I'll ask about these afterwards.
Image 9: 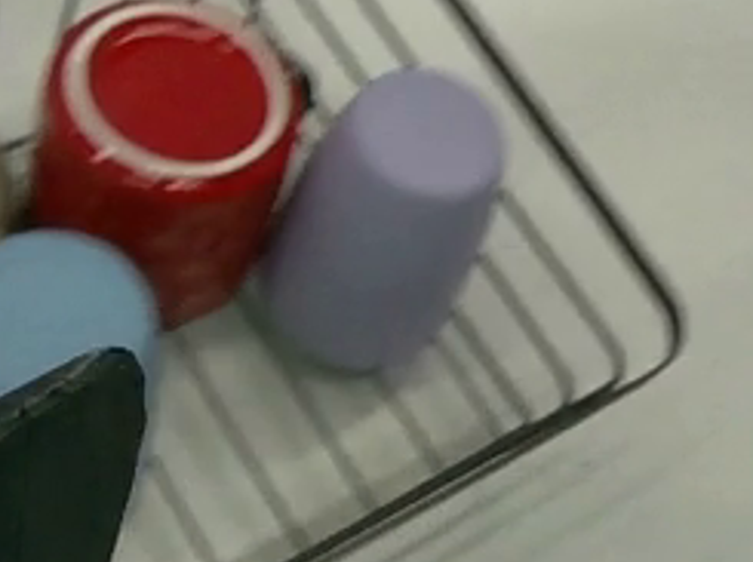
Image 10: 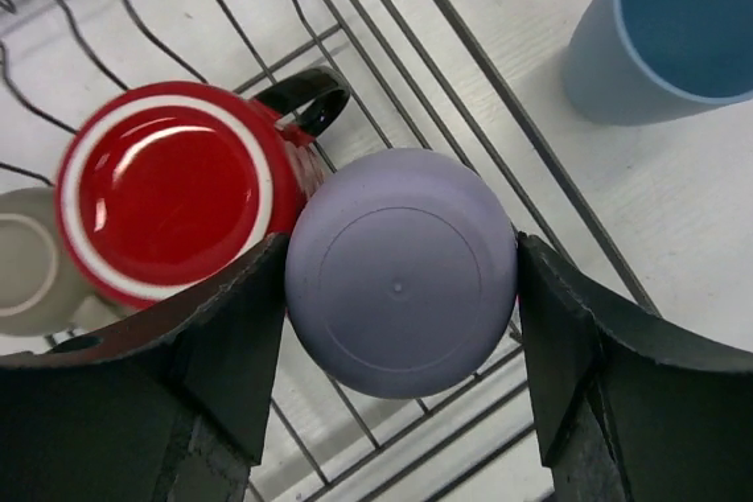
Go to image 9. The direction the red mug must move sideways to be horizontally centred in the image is right.
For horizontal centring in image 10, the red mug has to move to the right.
